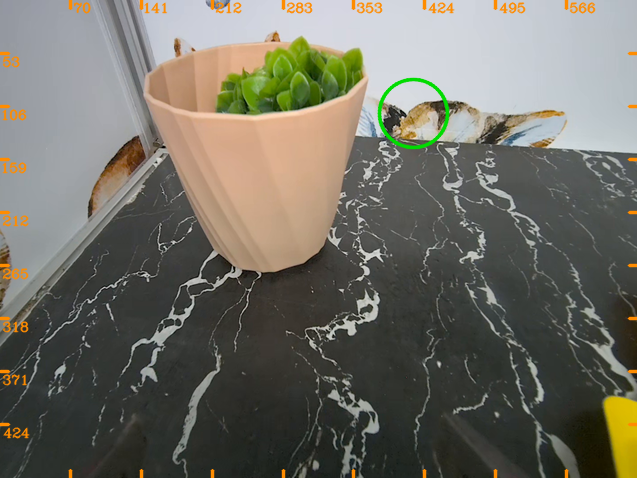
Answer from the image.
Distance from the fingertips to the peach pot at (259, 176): 116 millimeters.
